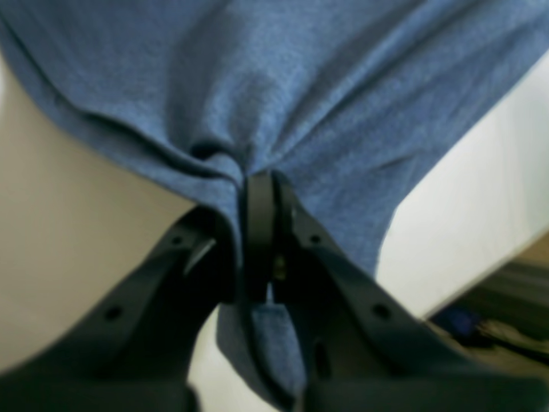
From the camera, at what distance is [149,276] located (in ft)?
0.23

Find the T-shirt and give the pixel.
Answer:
(279, 86)

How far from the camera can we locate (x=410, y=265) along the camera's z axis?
0.28 m

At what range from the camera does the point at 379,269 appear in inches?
10.92

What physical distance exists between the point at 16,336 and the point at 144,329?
0.23 meters

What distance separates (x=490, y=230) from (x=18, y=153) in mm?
407

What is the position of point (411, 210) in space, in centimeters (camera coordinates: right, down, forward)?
(12.2, 0.4, 28.8)

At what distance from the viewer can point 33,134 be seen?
219 millimetres

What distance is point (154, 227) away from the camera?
0.24 meters

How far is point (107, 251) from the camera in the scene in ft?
0.74

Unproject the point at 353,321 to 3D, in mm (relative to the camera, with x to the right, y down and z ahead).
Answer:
(16, 23, 64)

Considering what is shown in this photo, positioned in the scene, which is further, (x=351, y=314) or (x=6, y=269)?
(x=6, y=269)

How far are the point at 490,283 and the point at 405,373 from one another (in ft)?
1.34

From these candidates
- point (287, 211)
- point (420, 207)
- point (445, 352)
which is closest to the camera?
point (445, 352)

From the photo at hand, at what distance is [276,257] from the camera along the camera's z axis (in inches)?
3.89

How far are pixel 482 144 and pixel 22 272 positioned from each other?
0.41 metres

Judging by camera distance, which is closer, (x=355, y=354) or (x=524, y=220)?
(x=355, y=354)

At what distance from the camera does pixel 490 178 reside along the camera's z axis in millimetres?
308
